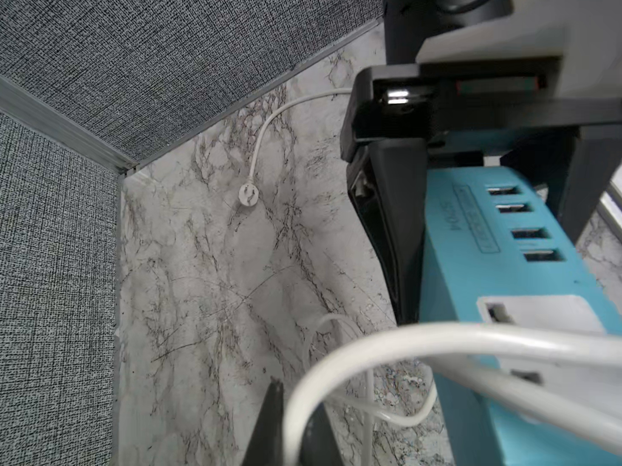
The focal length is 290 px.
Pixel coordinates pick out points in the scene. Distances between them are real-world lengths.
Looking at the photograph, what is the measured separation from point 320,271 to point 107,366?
42.0 centimetres

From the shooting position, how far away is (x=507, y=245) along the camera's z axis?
0.10m

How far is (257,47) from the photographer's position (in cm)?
54.6

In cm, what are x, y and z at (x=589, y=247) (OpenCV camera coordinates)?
(28.6, 1.4, 32.3)

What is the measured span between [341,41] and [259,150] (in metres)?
0.24

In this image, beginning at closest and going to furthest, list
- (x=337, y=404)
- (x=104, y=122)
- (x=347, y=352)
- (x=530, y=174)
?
(x=347, y=352) → (x=530, y=174) → (x=337, y=404) → (x=104, y=122)

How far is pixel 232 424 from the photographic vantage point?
37.8 cm

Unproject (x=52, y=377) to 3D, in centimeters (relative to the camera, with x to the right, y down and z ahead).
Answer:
(-40.0, 20.9, 40.3)

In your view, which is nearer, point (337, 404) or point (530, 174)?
point (530, 174)

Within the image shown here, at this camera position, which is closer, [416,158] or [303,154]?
[416,158]

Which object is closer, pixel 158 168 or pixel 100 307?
pixel 100 307

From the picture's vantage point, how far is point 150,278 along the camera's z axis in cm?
49.7

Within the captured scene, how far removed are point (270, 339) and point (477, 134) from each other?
355 mm

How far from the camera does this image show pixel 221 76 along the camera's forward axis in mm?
569

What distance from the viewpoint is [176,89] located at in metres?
0.56

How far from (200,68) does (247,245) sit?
0.35 metres

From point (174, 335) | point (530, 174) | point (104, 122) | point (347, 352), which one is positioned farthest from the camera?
point (104, 122)

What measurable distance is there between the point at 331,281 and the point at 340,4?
18.72 inches

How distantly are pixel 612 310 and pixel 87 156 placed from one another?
771 mm

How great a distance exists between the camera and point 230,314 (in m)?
0.43

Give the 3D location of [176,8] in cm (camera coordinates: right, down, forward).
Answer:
(-22.2, -34.7, 45.1)

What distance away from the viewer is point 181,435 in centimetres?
39.5

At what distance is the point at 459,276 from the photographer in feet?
0.32
